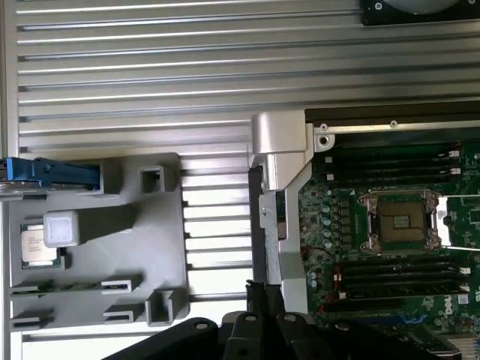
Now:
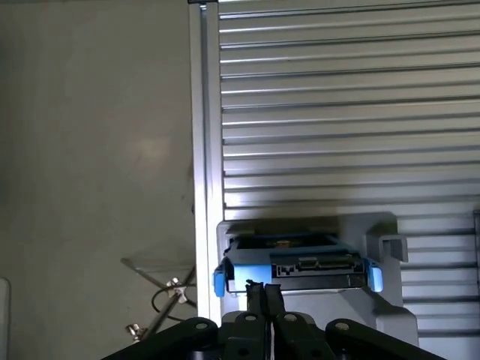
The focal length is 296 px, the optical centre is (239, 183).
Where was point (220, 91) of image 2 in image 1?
[18, 42]
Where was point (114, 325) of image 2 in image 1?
hidden
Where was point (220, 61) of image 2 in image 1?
[17, 12]
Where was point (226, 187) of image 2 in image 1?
[21, 132]
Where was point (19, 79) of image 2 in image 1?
out of view
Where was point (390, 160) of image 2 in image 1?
[175, 104]
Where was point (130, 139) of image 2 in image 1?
hidden
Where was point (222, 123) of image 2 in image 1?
[19, 72]
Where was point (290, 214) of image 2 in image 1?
[81, 156]
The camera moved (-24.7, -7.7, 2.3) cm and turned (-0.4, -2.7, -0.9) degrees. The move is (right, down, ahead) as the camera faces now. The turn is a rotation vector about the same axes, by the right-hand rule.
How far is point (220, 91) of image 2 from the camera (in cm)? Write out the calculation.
In image 1: (18, 42)
Lens distortion: small
With the camera's turn undone = (18, 42) rotated by (0.4, 2.7, 0.9) degrees = (40, 41)
Shift in x = 40 - 220 = -180 px
Pixels from centre = 40 - 239 = -199 px
Depth = (focal length × move right - pixels from centre × move ahead) / shift = (296 × (-24.7) - (-199) × 2.3) / (-180) = (-7311.2 - (-457.7)) / (-180) = -6853.5 / (-180) = 38.1 cm
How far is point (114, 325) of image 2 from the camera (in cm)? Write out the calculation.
In image 1: hidden, so can't triangulate
Estimated depth ≈ 122.0 cm
